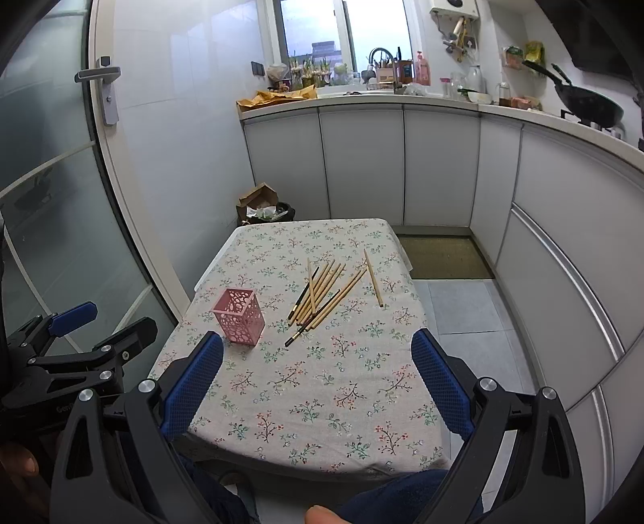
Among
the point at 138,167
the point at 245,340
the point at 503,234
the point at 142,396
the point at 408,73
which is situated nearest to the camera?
the point at 142,396

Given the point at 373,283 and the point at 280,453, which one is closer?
the point at 280,453

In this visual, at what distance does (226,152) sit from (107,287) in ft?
2.786

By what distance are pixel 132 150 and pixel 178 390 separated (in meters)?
0.750

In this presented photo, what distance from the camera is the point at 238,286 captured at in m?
0.678

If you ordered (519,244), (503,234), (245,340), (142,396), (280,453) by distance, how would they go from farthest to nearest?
(503,234), (519,244), (245,340), (280,453), (142,396)

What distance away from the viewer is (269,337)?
52.0 cm

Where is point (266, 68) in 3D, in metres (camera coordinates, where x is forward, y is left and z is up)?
(1.265, 0.346, 1.349)

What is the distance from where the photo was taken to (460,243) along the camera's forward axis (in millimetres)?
1251

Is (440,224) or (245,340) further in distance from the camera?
(440,224)

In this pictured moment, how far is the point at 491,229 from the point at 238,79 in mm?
1485

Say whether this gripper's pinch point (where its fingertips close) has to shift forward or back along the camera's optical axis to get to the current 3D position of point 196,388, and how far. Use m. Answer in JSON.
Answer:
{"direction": "back", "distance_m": 0.043}

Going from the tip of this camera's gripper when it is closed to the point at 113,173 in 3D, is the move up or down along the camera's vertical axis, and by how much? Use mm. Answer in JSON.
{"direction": "up", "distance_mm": 234}

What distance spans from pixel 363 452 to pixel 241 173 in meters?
1.233

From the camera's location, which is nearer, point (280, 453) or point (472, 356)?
point (280, 453)

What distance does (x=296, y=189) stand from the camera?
4.234 ft

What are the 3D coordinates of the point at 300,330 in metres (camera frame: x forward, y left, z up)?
(0.525, 0.036, -0.137)

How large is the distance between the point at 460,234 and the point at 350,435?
131.0 cm

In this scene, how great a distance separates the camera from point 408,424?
12.70 inches

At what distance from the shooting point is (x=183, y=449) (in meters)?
0.368

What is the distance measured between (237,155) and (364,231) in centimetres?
75.2

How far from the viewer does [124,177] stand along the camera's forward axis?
39.4 centimetres

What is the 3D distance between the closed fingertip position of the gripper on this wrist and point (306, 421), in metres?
0.317

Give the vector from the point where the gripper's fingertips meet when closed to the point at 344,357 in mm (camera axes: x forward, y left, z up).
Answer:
(329, -52, -138)

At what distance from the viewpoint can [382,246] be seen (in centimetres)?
74.8

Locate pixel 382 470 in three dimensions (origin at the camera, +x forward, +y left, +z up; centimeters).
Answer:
(27.2, -9.9, -30.6)

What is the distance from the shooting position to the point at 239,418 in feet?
1.194
